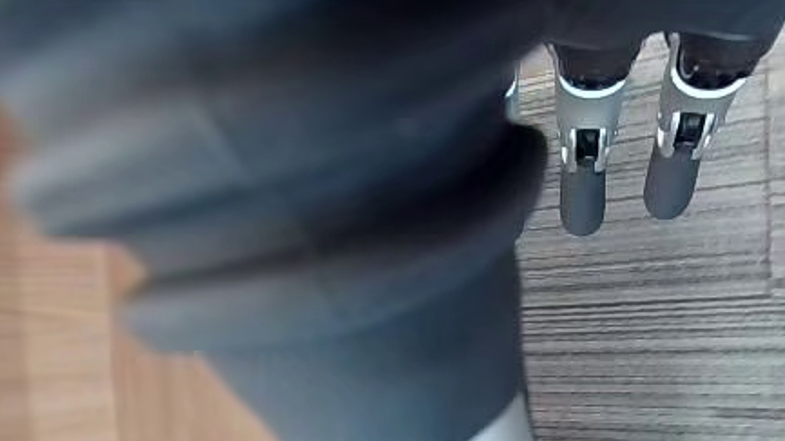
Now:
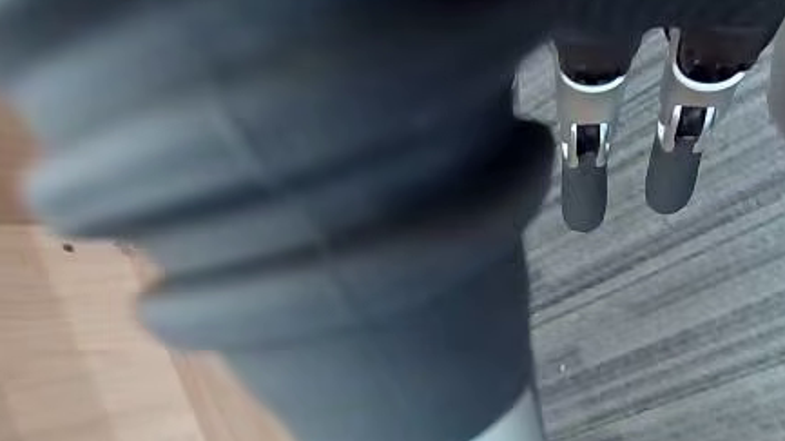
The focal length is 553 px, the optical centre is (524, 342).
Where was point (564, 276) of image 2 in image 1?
hidden
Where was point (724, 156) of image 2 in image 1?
[631, 386]
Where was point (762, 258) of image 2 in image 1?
out of view
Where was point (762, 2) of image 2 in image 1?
on the gripper
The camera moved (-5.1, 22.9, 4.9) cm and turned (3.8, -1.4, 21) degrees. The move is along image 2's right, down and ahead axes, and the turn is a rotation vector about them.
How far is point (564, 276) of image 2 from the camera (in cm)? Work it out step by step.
Same point in image 1: hidden, so can't triangulate
Depth ≈ 65.0 cm
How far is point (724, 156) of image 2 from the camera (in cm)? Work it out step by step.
Same point in image 1: (631, 386)
Lens distortion: small
Corrected for the turn = (631, 386) rotated by (-3.8, 1.4, -21) degrees = (661, 378)
Shift in y = 378 − 156 = 222 px
Pixels from centre = 378 − 342 = 36 px
Depth = (focal length × move down − pixels from centre × move ahead) / shift = (553 × 22.9 − 36 × 4.9) / 222 = (12663.7 − 176.4) / 222 = 12487.3 / 222 = 56.2 cm
